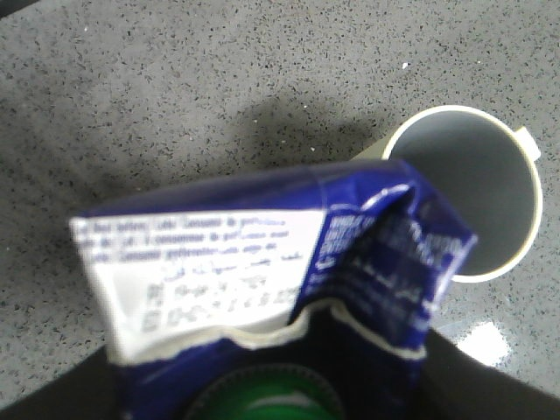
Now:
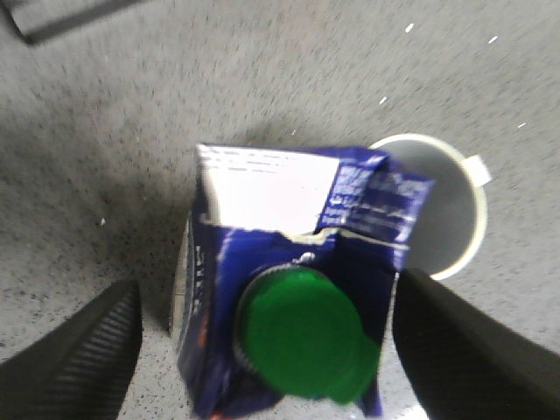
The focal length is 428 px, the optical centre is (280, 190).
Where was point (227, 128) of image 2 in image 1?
[229, 103]
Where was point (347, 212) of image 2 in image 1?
moved
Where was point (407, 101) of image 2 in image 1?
[432, 65]
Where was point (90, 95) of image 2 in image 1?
[69, 73]
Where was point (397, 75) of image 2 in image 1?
[419, 36]
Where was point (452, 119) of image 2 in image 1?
[483, 83]
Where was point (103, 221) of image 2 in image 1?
hidden
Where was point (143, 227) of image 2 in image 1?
hidden
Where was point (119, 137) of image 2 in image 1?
[106, 120]
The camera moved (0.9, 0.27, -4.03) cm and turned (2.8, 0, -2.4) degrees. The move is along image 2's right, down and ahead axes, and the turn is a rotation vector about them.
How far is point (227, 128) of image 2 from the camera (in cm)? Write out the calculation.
In image 1: (229, 103)
Lens distortion: small
Without the rotation = (229, 103) rotated by (-2.8, 0, 2.4) degrees = (233, 123)
Disparity in x = 233 - 227 = 6 px, too small to triangulate
Depth by eye ≈ 33.9 cm
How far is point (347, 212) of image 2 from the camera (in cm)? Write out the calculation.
In image 1: it moved, so can't triangulate
Depth by eye ≈ 13.3 cm
